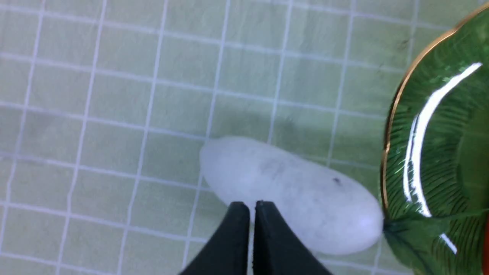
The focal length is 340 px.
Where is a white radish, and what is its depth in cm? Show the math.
Pixel: (328, 207)
Edges: (200, 151), (379, 237)
Apparent span = √((379 − 200)² + (237 − 151)²) = 199 px
True span ≈ 12.8 cm
Depth = focal length × true span ÷ apparent span = 340 × 12.8 ÷ 199 = 21.9 cm
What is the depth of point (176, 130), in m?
0.269
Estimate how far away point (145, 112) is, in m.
0.269
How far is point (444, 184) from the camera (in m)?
0.265
